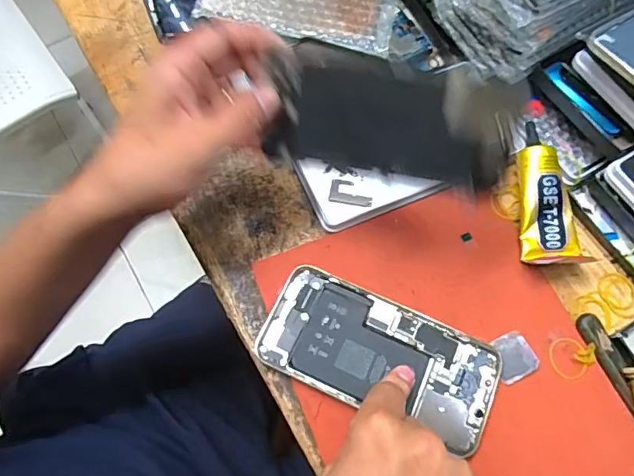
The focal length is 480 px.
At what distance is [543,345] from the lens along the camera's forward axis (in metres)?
0.344

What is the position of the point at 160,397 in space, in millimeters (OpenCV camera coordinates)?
(-154, 156, 476)

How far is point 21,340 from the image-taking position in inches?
13.18

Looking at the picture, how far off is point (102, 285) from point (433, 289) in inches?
35.64

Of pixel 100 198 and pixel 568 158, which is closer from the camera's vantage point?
pixel 100 198

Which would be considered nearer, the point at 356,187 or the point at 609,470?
the point at 609,470

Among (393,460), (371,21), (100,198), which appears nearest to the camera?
(393,460)

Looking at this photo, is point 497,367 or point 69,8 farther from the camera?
point 69,8

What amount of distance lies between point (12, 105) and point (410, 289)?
70.1cm

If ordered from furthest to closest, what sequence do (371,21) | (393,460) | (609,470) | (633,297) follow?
(371,21) → (633,297) → (609,470) → (393,460)

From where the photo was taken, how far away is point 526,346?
340mm

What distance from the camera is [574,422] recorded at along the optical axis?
0.326 m

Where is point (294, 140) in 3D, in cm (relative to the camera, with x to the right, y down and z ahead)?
(-1.5, -6.4, 31.7)

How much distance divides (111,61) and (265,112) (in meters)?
0.224

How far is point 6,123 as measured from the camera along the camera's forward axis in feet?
2.405

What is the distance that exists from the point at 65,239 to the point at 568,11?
38.0 centimetres

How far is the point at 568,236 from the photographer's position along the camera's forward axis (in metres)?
0.365

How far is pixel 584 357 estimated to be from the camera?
339mm

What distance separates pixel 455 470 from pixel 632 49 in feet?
0.979

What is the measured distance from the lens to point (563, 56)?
1.267 feet

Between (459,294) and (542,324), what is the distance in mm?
61

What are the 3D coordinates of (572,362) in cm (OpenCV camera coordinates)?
(17.9, 8.7, 33.9)

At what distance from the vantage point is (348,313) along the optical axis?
1.149ft
